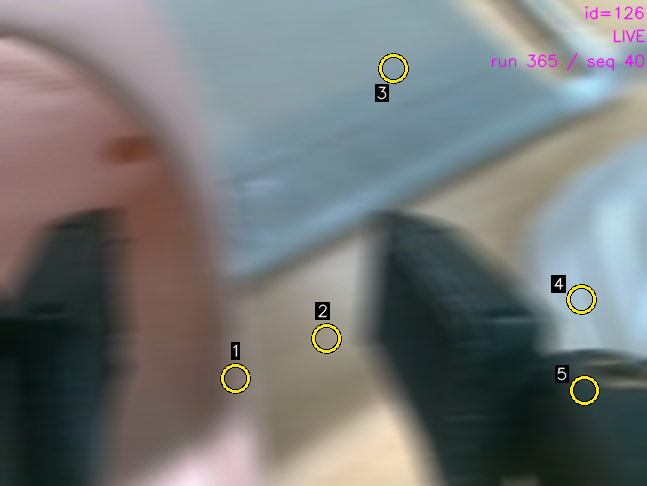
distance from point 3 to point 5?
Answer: 0.171 m
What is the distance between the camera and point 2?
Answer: 0.174 m
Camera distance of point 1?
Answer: 0.140 m
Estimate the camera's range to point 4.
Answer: 0.176 m
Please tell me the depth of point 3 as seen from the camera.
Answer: 0.230 m
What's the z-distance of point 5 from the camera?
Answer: 0.076 m
